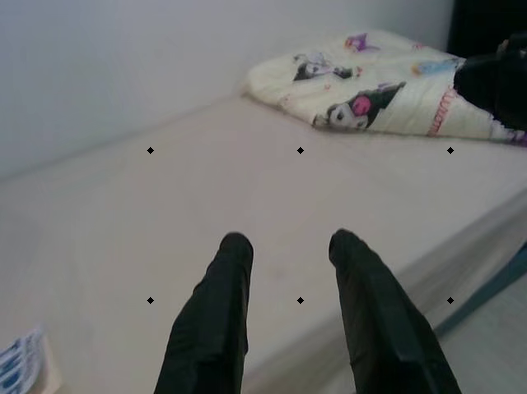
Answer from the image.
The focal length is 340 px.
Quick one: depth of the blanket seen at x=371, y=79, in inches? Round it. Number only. 38
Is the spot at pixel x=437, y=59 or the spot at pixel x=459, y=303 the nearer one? spot at pixel x=459, y=303
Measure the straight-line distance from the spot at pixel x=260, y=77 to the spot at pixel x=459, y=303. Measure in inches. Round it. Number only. 32
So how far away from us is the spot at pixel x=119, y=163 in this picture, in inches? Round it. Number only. 36
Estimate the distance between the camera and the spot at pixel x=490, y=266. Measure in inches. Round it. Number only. 26
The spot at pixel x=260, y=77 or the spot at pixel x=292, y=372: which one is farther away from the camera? spot at pixel x=260, y=77
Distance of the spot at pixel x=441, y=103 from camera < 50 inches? yes
